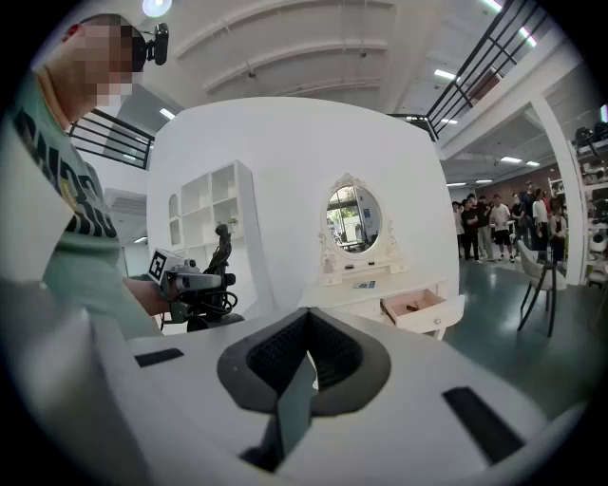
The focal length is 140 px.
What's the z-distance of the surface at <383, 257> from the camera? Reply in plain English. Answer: Roughly 1.110 m from the viewpoint.
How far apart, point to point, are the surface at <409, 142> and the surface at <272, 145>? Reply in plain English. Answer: Roughly 1.363 m in a straight line.
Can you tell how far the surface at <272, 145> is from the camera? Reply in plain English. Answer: 1.243 m, roughly.
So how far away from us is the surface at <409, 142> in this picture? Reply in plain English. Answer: Close to 1.062 m.
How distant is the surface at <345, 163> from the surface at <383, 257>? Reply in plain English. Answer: approx 0.870 m
